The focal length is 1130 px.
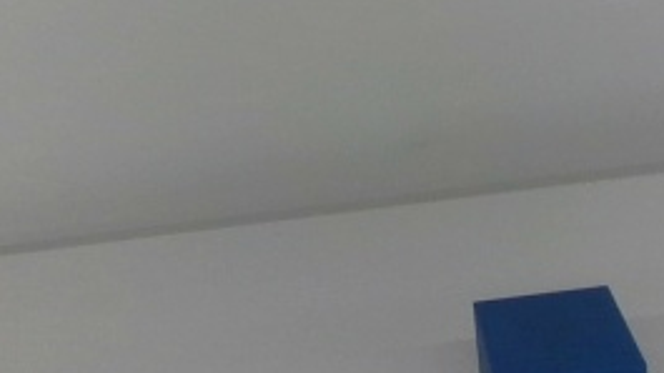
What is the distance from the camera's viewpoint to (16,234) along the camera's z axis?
0.65m

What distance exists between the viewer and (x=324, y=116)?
62.5cm

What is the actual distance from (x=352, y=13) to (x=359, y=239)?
0.12 m

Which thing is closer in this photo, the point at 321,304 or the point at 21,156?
the point at 321,304

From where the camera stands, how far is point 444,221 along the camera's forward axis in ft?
1.92

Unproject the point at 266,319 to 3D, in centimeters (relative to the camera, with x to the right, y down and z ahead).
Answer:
(-3.0, 6.0, 52.3)

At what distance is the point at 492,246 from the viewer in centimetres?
55.5

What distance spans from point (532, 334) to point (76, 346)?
228 mm

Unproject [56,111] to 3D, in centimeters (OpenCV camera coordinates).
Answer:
(-14.9, -4.1, 61.9)

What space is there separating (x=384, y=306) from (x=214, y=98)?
16.9cm

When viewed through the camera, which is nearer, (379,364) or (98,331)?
(379,364)

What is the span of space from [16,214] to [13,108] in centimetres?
6.4

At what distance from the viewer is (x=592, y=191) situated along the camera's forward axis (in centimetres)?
59.3

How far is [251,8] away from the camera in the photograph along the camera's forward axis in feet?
1.96

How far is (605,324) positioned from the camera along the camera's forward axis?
390 mm

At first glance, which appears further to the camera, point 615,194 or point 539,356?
point 615,194

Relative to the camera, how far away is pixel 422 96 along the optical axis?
0.62m

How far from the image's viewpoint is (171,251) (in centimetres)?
59.3

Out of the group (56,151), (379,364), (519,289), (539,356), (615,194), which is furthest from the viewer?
(56,151)

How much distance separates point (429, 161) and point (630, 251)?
14.4cm

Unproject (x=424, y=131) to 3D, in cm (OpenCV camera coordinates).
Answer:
(5.2, -3.1, 63.1)

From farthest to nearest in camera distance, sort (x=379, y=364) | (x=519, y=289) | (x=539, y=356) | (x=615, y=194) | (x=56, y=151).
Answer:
(x=56, y=151) > (x=615, y=194) > (x=519, y=289) > (x=379, y=364) > (x=539, y=356)

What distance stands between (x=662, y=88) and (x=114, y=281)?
31.4 cm
